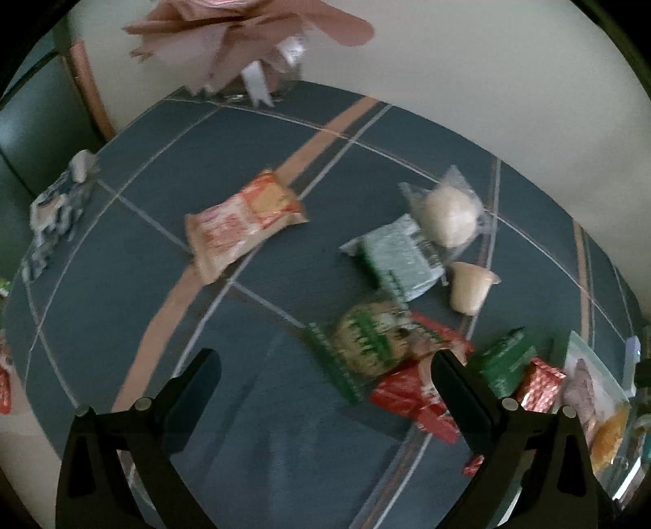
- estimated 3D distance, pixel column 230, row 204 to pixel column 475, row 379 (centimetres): 19.0
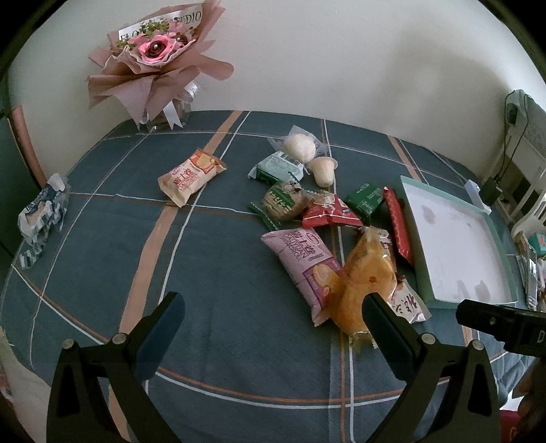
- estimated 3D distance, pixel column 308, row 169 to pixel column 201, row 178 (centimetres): 16.1
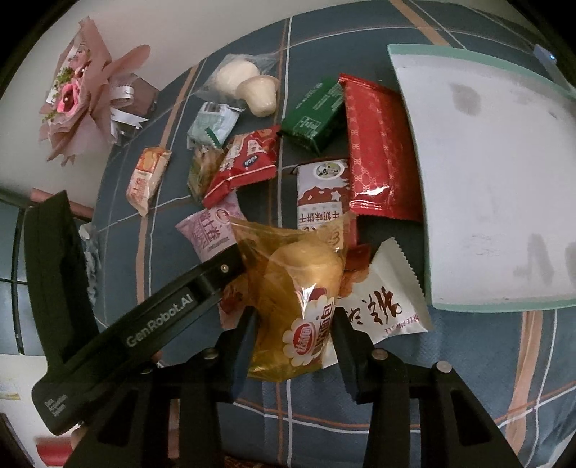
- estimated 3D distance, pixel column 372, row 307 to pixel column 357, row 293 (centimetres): 1.3
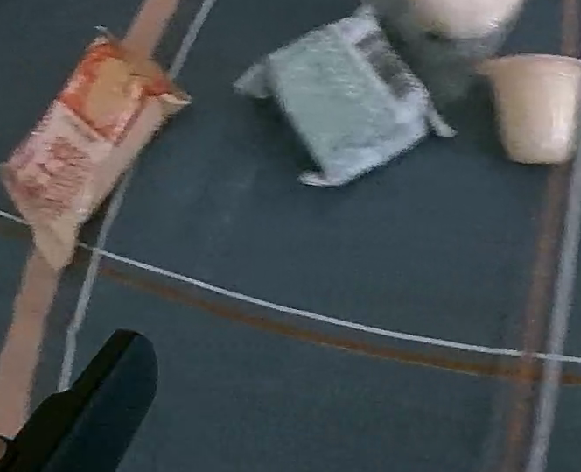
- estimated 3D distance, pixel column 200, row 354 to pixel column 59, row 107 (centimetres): 12.5
